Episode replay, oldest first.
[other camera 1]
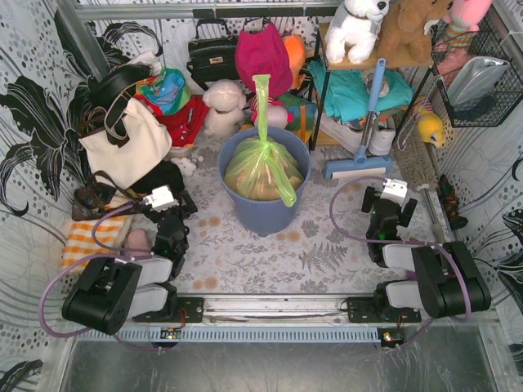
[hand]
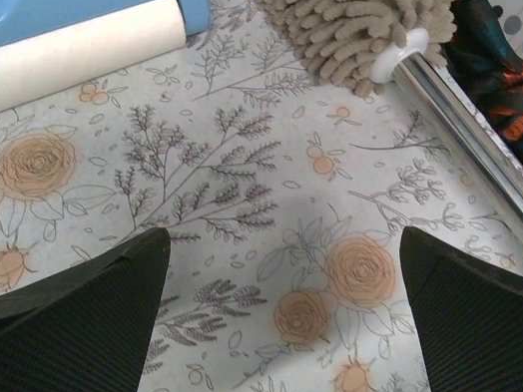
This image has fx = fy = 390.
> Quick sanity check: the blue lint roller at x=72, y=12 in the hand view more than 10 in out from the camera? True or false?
false
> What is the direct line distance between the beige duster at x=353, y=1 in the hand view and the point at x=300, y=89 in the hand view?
2.4 in
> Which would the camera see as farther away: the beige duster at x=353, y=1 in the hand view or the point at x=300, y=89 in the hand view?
the point at x=300, y=89 in the hand view
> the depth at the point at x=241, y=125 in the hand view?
9.1 in
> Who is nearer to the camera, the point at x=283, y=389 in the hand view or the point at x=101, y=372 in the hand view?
the point at x=101, y=372 in the hand view
